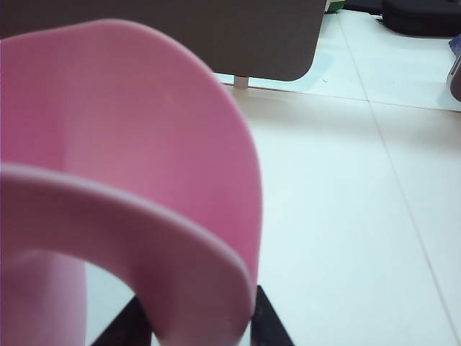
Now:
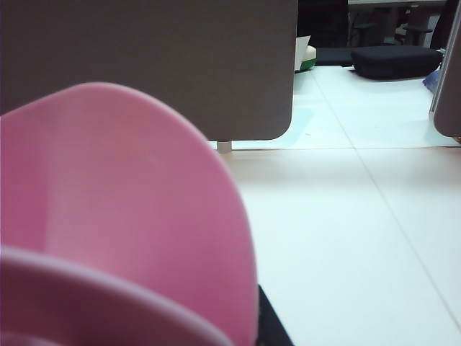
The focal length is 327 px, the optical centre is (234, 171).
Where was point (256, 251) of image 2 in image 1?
[263, 183]
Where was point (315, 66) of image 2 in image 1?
[343, 10]
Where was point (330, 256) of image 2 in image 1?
[329, 196]
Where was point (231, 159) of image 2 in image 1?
[246, 96]
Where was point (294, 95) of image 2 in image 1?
[319, 39]
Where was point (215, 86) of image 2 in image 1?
[242, 17]
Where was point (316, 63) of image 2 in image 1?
[344, 7]
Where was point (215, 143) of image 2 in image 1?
[232, 77]
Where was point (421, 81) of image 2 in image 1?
[448, 41]
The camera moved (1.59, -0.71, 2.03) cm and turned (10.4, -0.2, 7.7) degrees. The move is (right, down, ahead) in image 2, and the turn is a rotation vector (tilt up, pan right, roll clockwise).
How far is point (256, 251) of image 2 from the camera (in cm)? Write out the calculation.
Match in image 1: (263, 183)
Lens distortion: small
With the camera's turn undone = (263, 183) rotated by (-10.4, 0.2, -7.7) degrees = (270, 239)
Shift in x = 270 − 256 = 14 px
Pixels from centre = 270 − 234 = 36 px
Depth = (focal length × move right − pixels from centre × move ahead) ÷ shift = (327 × 1.59 − 36 × 2.03) ÷ 14 = (519.93 − 73.08) ÷ 14 = 446.85 ÷ 14 = 31.9 cm
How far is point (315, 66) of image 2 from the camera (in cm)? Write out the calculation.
Match in image 1: (343, 10)
Lens distortion: small
With the camera's turn undone = (343, 10) rotated by (-10.4, 0.2, -7.7) degrees = (319, 66)
Shift in x = 319 − 315 = 4 px, too small to triangulate
Depth by eye ≈ 98.2 cm
